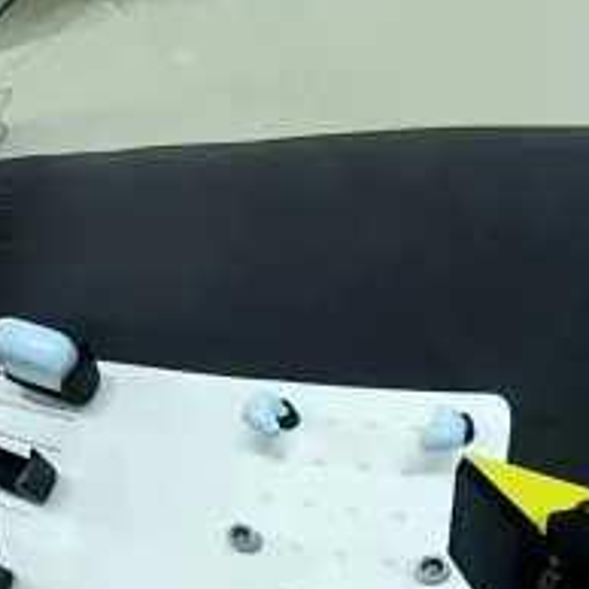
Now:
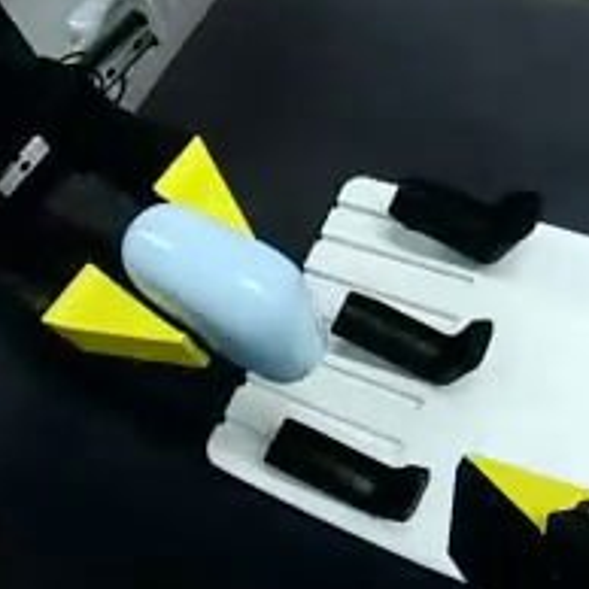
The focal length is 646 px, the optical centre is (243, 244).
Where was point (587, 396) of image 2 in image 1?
[149, 504]
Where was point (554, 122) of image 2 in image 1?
[163, 272]
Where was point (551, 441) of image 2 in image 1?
[117, 543]
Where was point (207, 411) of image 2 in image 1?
out of view
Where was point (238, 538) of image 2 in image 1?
out of view
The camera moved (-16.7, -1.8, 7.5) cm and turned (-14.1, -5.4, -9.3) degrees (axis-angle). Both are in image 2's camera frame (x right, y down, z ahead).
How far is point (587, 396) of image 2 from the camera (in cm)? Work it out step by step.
Match in image 1: (149, 504)
Lens distortion: too large to triangulate
Depth ≈ 22.7 cm
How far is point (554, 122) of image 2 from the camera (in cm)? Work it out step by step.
Match in image 1: (163, 272)
Lens distortion: too large to triangulate
Depth ≈ 30.2 cm
